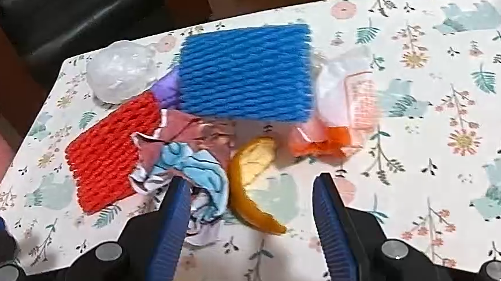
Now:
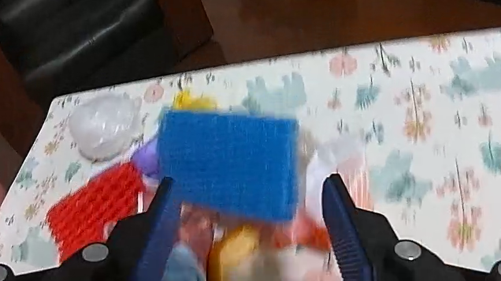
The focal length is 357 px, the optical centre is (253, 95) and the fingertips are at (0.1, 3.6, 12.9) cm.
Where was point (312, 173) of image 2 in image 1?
[323, 84]
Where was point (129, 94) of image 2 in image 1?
[143, 43]
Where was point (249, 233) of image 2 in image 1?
[266, 144]
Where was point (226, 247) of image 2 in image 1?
[242, 155]
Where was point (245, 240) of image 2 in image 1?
[262, 150]
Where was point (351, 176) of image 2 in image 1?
[357, 91]
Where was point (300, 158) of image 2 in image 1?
[312, 69]
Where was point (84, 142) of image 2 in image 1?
[101, 85]
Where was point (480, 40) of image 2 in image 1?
out of view
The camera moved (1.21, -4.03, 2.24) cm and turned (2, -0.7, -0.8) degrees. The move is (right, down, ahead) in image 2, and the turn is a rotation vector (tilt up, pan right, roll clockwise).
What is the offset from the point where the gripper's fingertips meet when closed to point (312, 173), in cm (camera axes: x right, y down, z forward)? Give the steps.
In image 1: (323, 84)
Lens distortion: small
With the camera's turn undone = (323, 84) rotated by (-2, 0.7, 0.8) degrees = (328, 97)
Disparity in y = 97 - 173 = -76 px
Pixels from centre = 97 - 95 = 2 px
Depth = (focal length * move down - pixels from centre * move ahead) / disparity = (357 * (-4.03) - 2 * 2.24) / (-76) = (-1438.71 - 4.48) / (-76) = -1443.19 / (-76) = 19.0 cm
Right of the camera: about 3.2 cm
Down from the camera: about 4.3 cm
From the fingertips = (right, down, depth) - fingertips = (3.2, 4.3, 19.0) - (0.1, 3.6, 12.9) = (3.1, 0.7, 6.1) cm
Would the fingertips close on that exact spot? no
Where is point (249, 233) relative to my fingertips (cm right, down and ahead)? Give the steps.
In image 1: (266, 144)
Lens distortion: too large to triangulate
Estimated depth: about 19.1 cm
Right of the camera: about -0.2 cm
Down from the camera: about 7.8 cm
From the fingertips = (right, down, depth) - fingertips = (-0.2, 7.8, 19.1) - (0.1, 3.6, 12.9) = (-0.3, 4.2, 6.2) cm
Would the fingertips close on that exact spot? no
